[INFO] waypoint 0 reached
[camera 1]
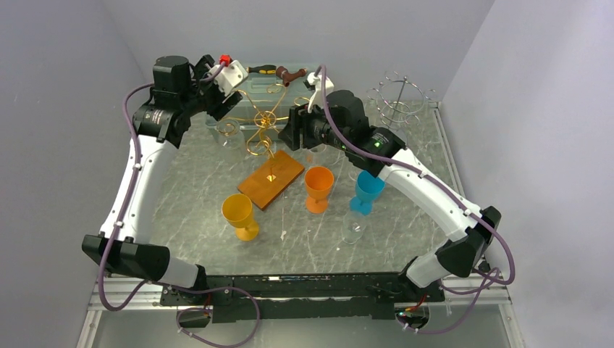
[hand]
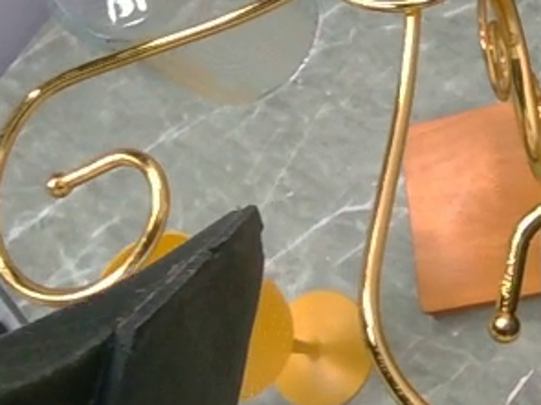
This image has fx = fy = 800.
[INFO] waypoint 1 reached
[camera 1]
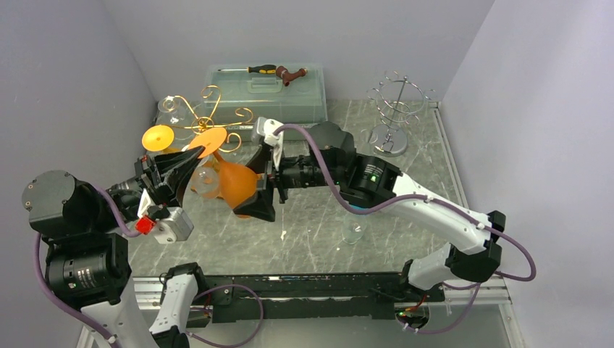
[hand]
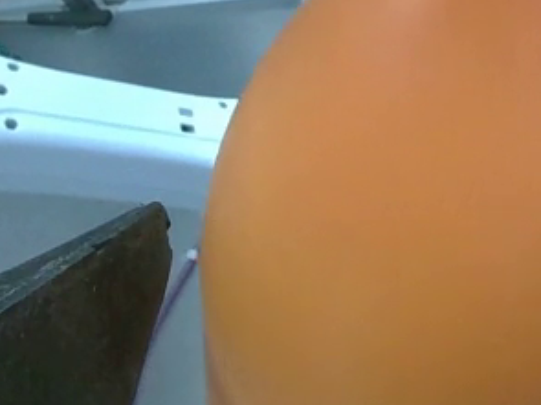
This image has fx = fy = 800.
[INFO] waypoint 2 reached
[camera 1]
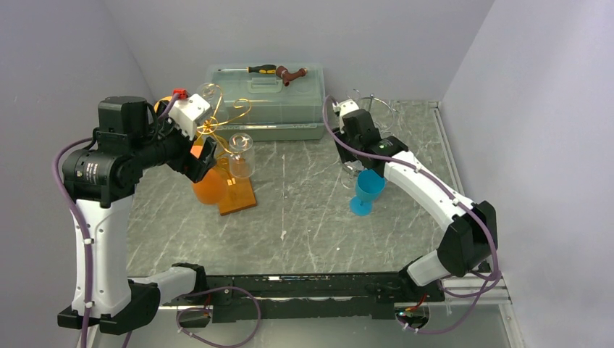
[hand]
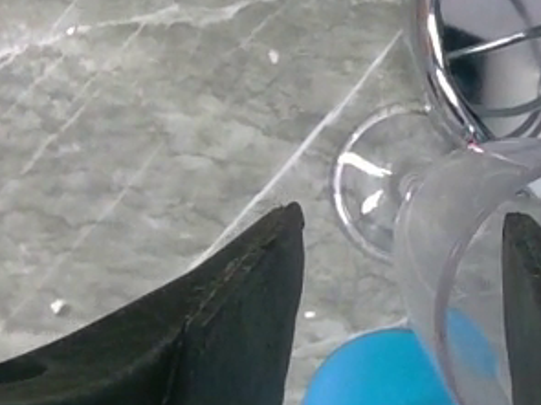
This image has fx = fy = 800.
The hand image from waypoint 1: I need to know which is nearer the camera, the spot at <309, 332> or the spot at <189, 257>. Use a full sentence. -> Of the spot at <189, 257> and the spot at <309, 332>, the one nearer the lens is the spot at <309, 332>.
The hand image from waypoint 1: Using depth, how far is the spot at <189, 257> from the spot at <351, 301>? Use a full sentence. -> Taking depth into account, the spot at <189, 257> and the spot at <351, 301> are 528 mm apart.
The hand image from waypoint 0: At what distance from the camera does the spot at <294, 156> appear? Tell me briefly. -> The spot at <294, 156> sits 567 mm from the camera.
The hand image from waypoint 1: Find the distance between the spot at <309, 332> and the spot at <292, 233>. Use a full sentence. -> The distance separating the spot at <309, 332> and the spot at <292, 233> is roughly 14 mm.
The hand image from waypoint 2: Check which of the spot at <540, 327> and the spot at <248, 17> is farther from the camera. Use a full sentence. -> Between the spot at <540, 327> and the spot at <248, 17>, the object deeper in the scene is the spot at <248, 17>.
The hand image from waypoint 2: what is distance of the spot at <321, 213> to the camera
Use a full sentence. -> Seen from the camera, the spot at <321, 213> lies at a depth of 335 mm.
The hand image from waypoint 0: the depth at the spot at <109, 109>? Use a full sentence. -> The spot at <109, 109> has a depth from the camera of 662 mm.
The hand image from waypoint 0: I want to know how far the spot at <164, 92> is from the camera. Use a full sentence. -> The camera is separated from the spot at <164, 92> by 638 mm.
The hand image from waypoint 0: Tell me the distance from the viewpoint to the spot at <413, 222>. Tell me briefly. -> The scene depth at the spot at <413, 222> is 491 mm.
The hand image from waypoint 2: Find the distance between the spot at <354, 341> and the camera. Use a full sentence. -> The camera sees the spot at <354, 341> at a depth of 340 mm.
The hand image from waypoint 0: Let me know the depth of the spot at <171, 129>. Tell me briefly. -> The spot at <171, 129> sits 626 mm from the camera.
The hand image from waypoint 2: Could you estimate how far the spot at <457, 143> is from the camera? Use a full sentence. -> The estimated depth of the spot at <457, 143> from the camera is 330 mm.
